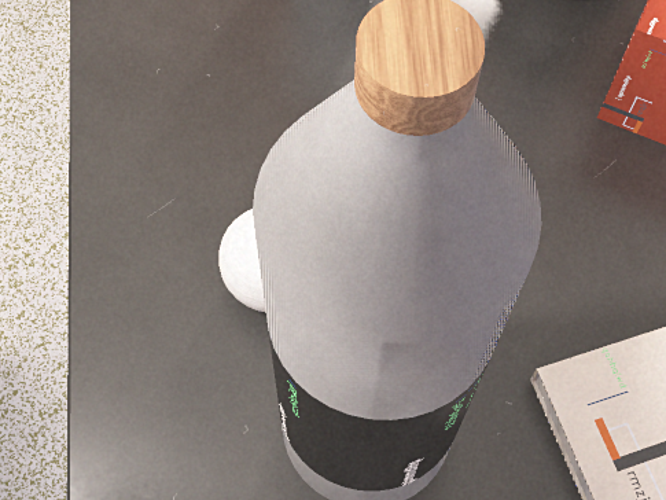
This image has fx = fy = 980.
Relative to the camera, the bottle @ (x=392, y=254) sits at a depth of 26.0 centimeters.
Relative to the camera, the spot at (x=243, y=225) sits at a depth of 49.7 centimeters.
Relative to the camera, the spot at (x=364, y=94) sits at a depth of 23.2 centimeters.
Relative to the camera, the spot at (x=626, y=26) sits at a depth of 62.2 centimeters.
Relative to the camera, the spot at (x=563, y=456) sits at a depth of 49.8 centimeters.
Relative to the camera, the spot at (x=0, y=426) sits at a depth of 131.9 centimeters.
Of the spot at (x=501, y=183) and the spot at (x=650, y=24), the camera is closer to the spot at (x=501, y=183).
